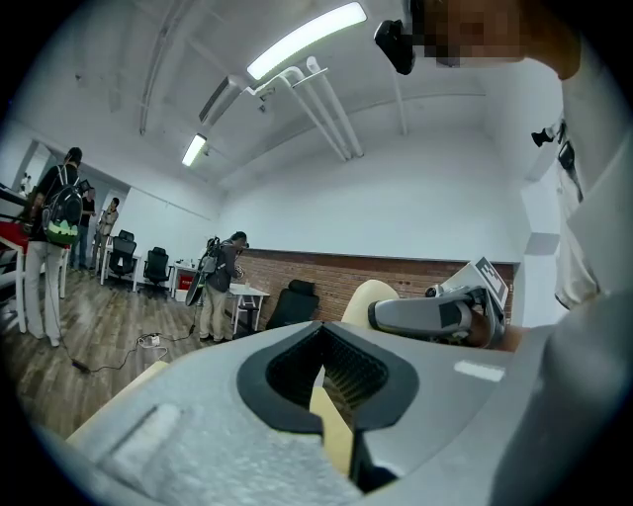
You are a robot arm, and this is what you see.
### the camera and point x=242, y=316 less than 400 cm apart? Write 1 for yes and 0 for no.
1

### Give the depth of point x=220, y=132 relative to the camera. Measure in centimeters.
Estimated at 192.4 cm.

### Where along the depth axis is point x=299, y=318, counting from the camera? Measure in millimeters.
1521 mm.

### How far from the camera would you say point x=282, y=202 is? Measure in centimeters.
Looks like 247.5 cm.

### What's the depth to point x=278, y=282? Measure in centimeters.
221.2 cm or so.

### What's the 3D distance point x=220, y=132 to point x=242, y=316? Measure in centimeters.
333.5 cm or so.

